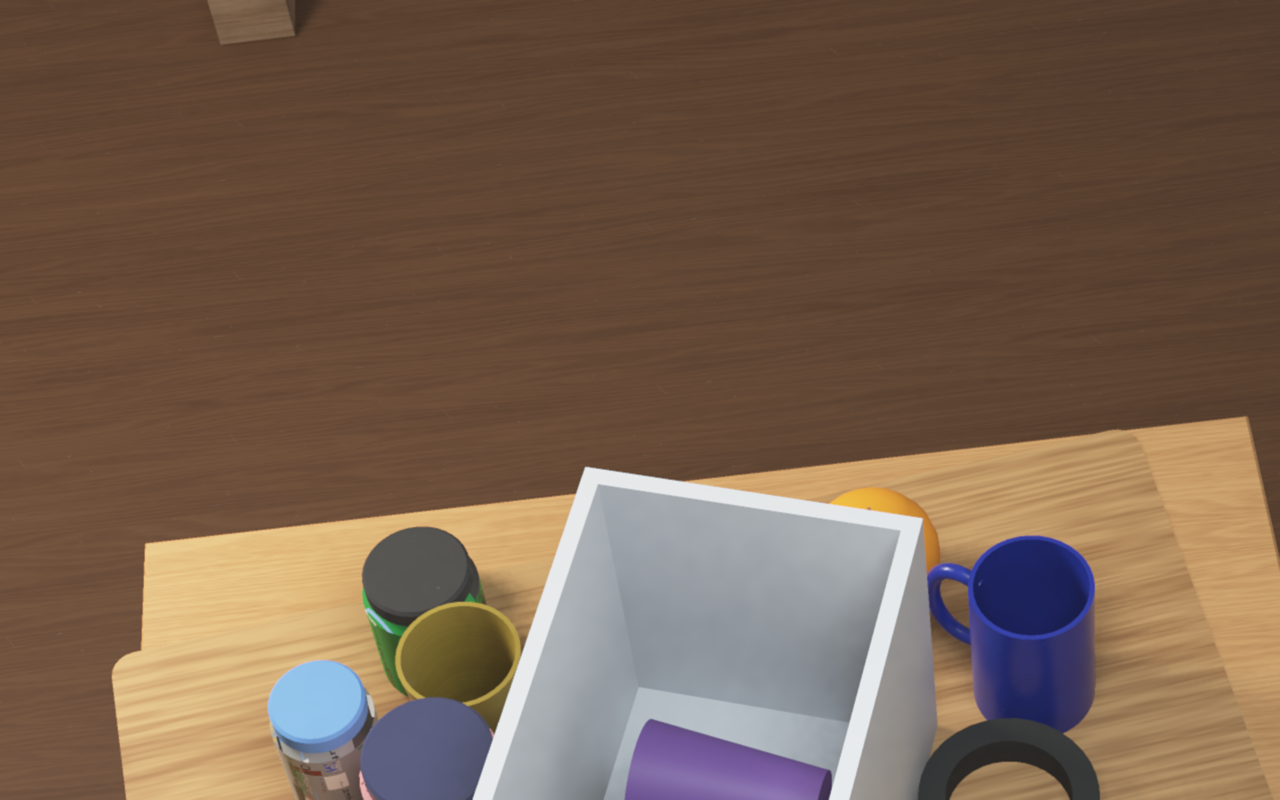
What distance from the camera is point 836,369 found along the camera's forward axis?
327.0 centimetres

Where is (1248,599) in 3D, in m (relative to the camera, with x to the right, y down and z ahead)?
(0.383, 0.125, 2.081)

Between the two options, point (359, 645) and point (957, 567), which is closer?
point (957, 567)

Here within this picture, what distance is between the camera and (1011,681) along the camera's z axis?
1.99 m

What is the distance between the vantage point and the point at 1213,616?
2.08 m

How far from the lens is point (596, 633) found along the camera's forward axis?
6.442ft

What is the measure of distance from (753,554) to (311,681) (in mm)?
286

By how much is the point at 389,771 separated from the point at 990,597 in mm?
388

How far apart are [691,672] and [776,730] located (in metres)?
0.06

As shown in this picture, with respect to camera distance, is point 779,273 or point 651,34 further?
point 651,34

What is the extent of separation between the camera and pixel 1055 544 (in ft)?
6.53

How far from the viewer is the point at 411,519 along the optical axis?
2191 millimetres

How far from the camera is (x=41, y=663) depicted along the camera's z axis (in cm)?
315.8

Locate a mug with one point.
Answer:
[1026,604]

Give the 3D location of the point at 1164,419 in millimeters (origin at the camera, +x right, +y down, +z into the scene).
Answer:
(505, 19, 3189)

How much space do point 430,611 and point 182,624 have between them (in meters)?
0.23

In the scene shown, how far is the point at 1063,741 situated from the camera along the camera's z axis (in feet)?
6.58
